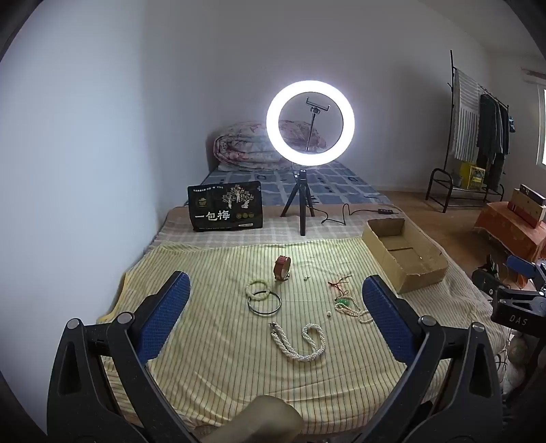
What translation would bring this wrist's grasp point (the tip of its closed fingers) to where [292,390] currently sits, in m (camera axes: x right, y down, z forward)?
(0.029, 0.237, 0.109)

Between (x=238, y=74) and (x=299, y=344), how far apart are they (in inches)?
73.38

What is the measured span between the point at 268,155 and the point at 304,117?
0.651 m

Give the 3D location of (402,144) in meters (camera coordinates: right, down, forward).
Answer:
(1.335, -0.729, 1.805)

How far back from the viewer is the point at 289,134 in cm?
126.5

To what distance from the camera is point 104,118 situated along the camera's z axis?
1.075 ft

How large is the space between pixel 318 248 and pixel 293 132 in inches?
36.46

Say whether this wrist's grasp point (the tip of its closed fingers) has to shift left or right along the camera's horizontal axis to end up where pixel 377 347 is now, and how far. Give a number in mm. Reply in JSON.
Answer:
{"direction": "right", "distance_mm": 192}

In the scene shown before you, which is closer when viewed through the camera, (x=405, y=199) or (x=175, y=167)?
(x=175, y=167)

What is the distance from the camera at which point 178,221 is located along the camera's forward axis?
71.0 cm

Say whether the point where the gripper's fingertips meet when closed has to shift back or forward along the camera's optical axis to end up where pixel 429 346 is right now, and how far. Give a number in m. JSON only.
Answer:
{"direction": "back", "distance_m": 0.083}

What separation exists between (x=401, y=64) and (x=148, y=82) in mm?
2184

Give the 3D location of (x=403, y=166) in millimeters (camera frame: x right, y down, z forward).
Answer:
(1393, -520, 1914)

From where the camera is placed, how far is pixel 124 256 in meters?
0.441

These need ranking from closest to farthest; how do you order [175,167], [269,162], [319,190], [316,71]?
[175,167], [319,190], [269,162], [316,71]

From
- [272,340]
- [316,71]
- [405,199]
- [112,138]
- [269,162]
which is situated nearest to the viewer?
[272,340]

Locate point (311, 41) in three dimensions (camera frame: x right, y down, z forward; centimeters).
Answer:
(32.7, -151.9, 135.0)

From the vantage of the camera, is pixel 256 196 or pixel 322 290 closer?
pixel 322 290

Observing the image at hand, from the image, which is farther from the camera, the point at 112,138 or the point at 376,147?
the point at 376,147

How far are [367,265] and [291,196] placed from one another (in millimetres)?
340

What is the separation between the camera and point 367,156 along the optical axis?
1868mm

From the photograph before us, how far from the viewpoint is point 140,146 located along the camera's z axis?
1.690 ft

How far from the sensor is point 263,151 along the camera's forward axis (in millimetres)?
1330

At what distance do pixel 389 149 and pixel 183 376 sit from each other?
226.2 centimetres

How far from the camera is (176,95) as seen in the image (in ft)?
2.365

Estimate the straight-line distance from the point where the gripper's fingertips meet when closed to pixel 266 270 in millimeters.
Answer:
386

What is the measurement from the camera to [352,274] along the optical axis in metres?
0.482
